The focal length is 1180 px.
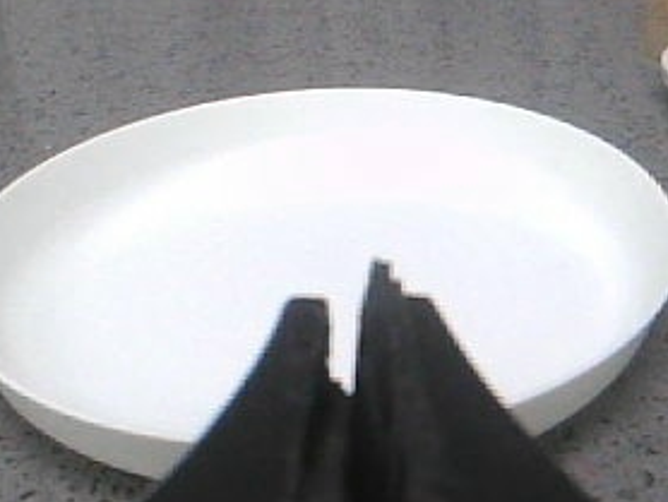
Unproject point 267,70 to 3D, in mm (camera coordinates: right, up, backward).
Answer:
(-27, 73, -477)

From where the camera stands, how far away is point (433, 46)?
49.1 centimetres

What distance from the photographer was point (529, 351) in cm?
28.3

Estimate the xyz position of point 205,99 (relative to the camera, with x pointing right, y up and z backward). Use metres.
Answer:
(-0.050, 0.058, -0.451)

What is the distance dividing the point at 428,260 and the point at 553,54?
0.178 metres

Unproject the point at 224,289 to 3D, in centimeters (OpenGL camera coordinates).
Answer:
(-2.9, -1.0, -31.9)

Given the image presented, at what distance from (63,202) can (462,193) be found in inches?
4.68

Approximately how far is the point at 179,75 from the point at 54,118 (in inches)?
2.32

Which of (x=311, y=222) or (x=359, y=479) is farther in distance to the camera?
(x=311, y=222)

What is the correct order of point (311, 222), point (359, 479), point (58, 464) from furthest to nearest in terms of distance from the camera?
point (311, 222), point (58, 464), point (359, 479)

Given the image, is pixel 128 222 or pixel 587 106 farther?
pixel 587 106

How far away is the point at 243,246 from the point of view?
1.116ft

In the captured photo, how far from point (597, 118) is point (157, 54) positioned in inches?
7.73

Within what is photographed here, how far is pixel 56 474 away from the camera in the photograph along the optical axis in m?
0.257

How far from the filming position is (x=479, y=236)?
0.337 metres

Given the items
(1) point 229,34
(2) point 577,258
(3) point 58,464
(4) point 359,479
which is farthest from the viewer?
(1) point 229,34

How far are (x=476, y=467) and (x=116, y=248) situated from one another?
0.872 feet

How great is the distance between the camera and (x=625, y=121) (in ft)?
1.330

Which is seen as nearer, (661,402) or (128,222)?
(661,402)

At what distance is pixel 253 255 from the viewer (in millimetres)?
336

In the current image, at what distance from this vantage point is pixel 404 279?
0.318 metres

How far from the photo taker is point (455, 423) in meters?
0.092

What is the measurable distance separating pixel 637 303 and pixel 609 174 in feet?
0.206
